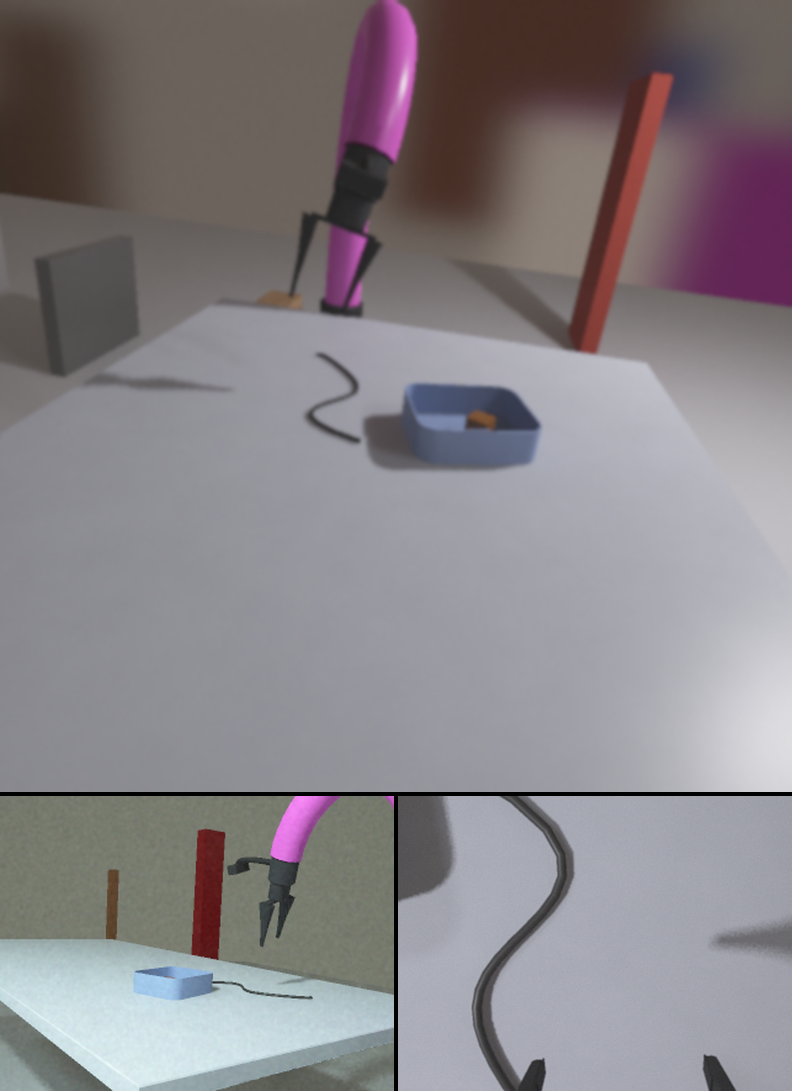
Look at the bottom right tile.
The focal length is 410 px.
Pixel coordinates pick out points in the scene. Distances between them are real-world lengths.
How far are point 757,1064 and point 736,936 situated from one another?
109mm

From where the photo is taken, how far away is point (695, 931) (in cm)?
31.1

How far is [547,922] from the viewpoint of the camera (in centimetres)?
28.7

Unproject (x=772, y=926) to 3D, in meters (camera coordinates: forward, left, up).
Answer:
(0.324, -0.143, 0.013)

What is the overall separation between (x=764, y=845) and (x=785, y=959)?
94 millimetres

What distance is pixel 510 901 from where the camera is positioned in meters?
0.281

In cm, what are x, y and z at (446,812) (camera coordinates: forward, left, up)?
(26.7, 9.3, 8.3)

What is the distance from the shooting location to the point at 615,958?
0.300m

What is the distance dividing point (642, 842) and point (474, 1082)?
20.3cm

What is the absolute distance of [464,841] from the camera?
271mm

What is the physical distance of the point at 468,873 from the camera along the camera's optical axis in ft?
0.897

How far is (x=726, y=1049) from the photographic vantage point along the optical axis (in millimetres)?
327

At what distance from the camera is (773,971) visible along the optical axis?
329 mm

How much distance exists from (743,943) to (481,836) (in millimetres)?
208

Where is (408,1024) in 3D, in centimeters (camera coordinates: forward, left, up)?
(27.6, 12.0, -5.2)

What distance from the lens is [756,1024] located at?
331 millimetres
